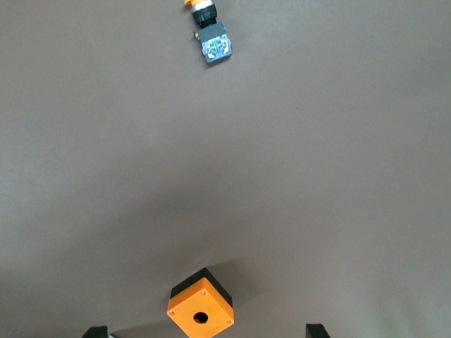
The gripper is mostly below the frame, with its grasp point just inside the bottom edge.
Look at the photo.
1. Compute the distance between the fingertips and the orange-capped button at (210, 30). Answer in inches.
About 14.3 in.
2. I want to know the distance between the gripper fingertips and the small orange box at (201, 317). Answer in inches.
About 14.5 in.
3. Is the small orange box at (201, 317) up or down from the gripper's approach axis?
Down.
